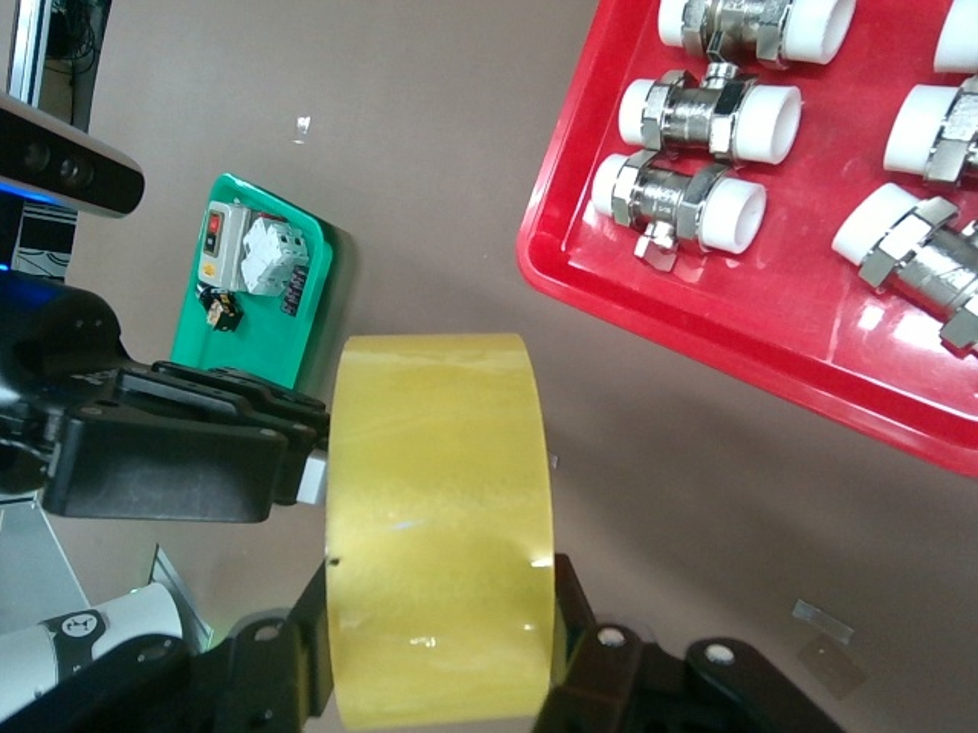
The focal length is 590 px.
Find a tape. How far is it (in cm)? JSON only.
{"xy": [439, 523], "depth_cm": 13.0}
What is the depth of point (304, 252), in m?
0.63
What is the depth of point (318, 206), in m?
0.65
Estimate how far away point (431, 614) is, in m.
0.13
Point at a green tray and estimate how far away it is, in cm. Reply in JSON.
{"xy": [266, 347], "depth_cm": 69.7}
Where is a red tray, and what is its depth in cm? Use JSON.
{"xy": [783, 316], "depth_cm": 35.3}
